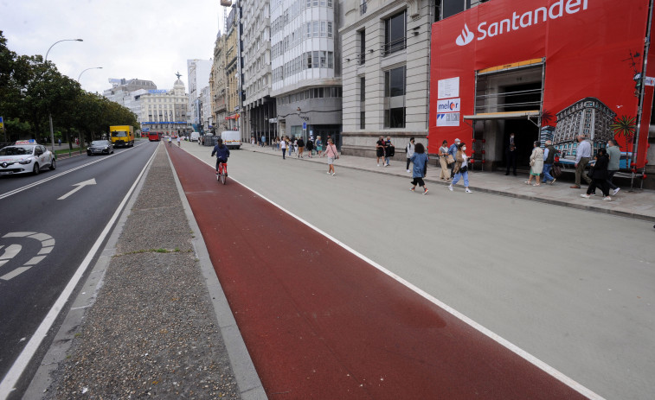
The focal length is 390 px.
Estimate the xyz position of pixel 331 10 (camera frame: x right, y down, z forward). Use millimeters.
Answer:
(459, -20108, 41500)

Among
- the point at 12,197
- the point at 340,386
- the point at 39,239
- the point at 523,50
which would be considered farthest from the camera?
the point at 523,50

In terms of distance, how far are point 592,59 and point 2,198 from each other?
66.7 feet

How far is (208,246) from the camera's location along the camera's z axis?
22.7 feet

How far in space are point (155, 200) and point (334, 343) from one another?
9.35m

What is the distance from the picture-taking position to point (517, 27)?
53.6 feet

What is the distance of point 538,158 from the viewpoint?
14016 millimetres

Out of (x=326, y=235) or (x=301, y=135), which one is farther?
(x=301, y=135)

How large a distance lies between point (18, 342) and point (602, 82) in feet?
54.7

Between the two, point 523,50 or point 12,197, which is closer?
point 12,197

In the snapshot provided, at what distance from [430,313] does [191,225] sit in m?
5.56

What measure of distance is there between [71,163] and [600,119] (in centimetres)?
3179

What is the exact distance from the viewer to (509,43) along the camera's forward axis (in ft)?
55.0

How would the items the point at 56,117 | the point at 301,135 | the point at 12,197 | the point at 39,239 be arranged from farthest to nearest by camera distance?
the point at 301,135 → the point at 56,117 → the point at 12,197 → the point at 39,239

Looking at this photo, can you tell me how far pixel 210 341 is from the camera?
363cm

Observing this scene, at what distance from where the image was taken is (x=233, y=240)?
7289 millimetres

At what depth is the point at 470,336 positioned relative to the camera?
3850 mm

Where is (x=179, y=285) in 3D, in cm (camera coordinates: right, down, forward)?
(-187, 108, 494)

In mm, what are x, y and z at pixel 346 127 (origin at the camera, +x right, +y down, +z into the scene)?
(1618, -6179, 33250)

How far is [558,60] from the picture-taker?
14898mm

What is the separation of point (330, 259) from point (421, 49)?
66.7 ft

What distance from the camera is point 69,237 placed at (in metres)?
7.70

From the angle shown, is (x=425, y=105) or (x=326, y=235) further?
(x=425, y=105)
